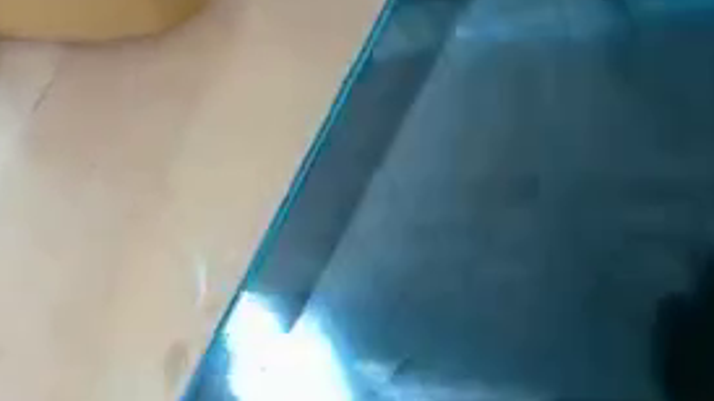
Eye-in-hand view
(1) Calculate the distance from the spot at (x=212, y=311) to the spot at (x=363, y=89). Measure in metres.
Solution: 0.058 metres.
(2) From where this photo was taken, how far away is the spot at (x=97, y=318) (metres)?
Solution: 0.162 metres.
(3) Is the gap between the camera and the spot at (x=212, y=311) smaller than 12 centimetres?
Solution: No.
